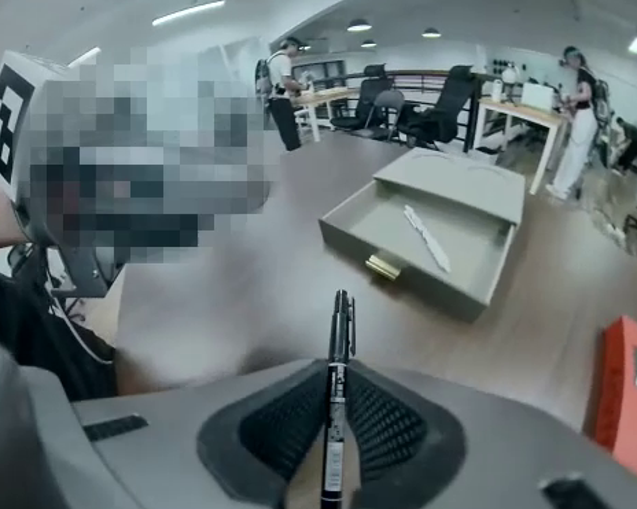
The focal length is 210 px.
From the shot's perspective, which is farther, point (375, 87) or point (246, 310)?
point (375, 87)

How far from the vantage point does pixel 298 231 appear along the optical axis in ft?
1.139

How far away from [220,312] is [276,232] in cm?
16.2

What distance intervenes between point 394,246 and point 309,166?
0.388m

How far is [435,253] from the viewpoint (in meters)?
0.231

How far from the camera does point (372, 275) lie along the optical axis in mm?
249

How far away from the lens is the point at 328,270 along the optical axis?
0.888ft

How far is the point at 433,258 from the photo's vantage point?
236 mm

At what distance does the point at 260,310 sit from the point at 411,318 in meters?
0.176

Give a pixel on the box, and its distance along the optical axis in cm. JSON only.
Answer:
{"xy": [444, 240], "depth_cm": 25.3}

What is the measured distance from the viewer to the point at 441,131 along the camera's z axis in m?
1.547

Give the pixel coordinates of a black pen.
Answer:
[334,427]

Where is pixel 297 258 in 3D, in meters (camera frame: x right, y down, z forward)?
(-0.031, 0.006, 0.300)

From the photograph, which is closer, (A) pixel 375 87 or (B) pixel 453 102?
(B) pixel 453 102

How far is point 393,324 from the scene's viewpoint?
0.199 meters

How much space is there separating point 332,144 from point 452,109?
175.6 cm

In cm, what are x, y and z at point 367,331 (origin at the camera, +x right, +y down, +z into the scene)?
(5.0, 8.0, 20.2)

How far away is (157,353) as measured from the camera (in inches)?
8.91

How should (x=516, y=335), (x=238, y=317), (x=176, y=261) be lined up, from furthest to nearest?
1. (x=176, y=261)
2. (x=238, y=317)
3. (x=516, y=335)
